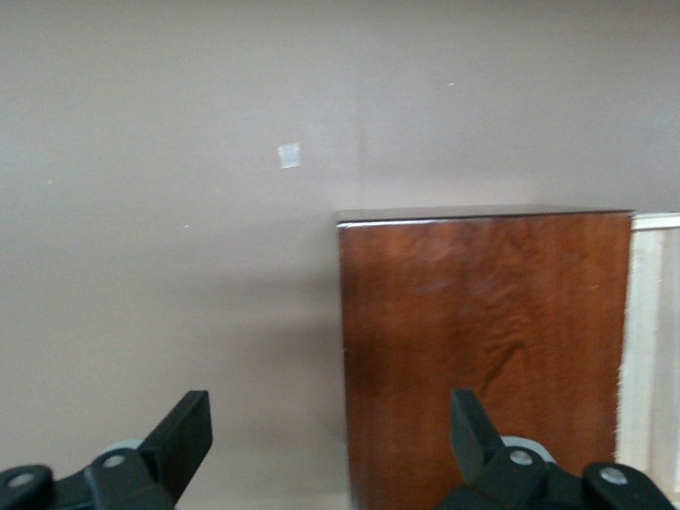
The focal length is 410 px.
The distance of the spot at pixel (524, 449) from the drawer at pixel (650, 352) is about 47.0 centimeters.
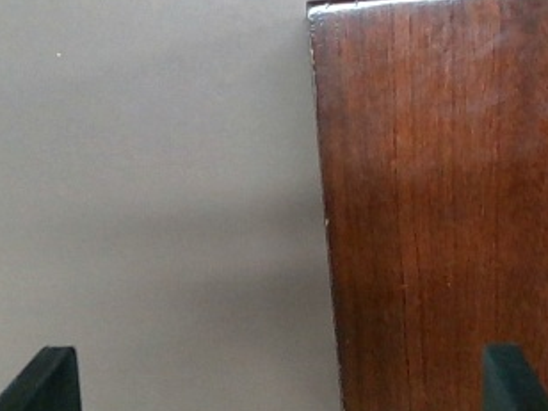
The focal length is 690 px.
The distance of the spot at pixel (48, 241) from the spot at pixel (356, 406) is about 31.9 centimeters.
